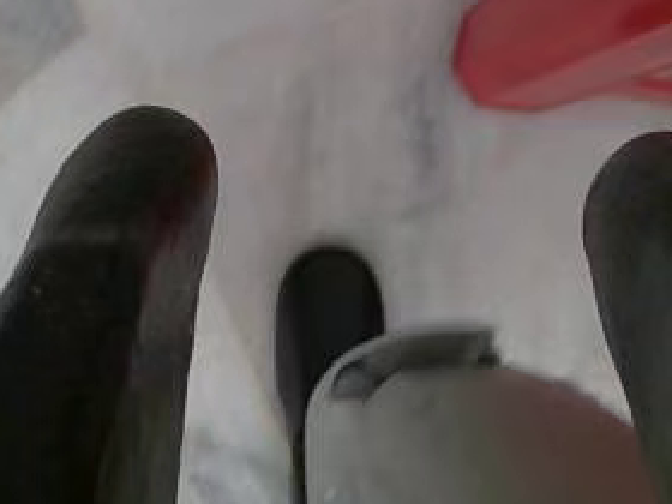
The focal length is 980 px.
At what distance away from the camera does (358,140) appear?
2.143 ft

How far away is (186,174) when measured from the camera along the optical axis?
0.097 meters

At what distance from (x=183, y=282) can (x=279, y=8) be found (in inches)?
22.60

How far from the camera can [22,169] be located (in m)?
0.646

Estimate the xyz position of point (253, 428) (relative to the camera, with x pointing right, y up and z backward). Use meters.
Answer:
(-0.056, -0.115, -0.667)

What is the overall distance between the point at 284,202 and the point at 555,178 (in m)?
0.184

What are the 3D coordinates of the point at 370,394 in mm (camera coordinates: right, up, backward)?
(10, -42, -299)

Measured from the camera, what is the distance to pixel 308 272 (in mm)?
650

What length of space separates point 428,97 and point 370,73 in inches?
1.65

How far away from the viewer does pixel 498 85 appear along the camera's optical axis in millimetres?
605

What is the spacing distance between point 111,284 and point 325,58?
1.933ft

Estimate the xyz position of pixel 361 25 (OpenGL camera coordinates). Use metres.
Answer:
(0.016, 0.152, -0.645)

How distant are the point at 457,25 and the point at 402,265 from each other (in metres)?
0.165

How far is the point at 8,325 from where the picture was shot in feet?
0.223

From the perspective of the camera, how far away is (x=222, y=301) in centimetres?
65.9

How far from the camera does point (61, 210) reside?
85mm

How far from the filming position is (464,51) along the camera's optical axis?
633mm
